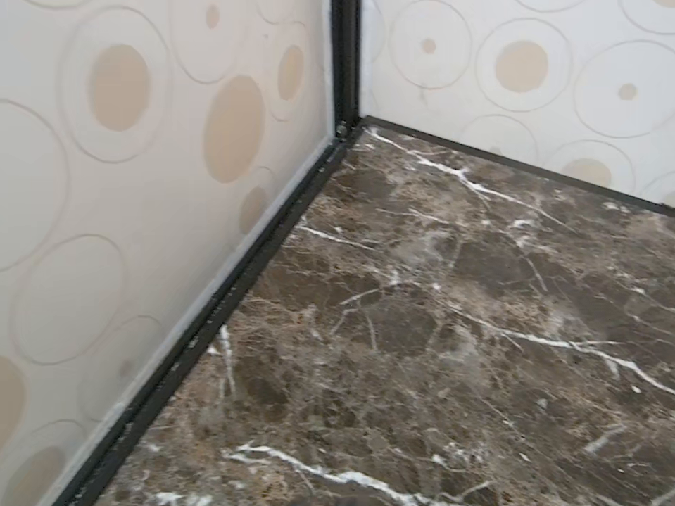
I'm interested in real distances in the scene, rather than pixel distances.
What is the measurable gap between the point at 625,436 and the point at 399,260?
0.802 ft

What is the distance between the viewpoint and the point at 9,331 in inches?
12.70

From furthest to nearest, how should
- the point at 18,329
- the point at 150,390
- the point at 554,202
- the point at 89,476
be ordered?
the point at 554,202, the point at 150,390, the point at 89,476, the point at 18,329

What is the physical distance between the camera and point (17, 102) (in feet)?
0.911

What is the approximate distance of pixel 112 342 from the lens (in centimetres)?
42.5

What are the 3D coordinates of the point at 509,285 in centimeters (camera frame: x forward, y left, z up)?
(48.8, -17.4, -3.1)

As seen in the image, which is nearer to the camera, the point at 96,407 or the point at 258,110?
the point at 96,407

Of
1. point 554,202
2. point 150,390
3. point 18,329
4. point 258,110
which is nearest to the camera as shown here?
point 18,329

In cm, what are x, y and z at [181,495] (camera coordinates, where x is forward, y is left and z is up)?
(36.8, 12.5, -18.1)

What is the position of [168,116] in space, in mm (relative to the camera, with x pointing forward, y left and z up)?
(397, 145, 108)

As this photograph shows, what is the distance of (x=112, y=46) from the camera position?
0.327 metres

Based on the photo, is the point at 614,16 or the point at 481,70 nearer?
the point at 614,16

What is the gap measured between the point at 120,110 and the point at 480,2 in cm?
39.7

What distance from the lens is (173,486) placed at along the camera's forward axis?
0.371 m

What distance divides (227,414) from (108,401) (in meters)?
0.131

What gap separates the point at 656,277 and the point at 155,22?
51.5cm

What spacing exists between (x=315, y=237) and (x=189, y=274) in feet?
0.465

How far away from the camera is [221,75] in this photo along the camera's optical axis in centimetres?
44.4

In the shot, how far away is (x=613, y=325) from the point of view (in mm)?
458

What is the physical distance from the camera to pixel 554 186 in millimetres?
572

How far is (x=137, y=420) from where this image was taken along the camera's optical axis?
441 millimetres

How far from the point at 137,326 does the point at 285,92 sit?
0.296 metres

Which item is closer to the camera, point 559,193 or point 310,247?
point 310,247
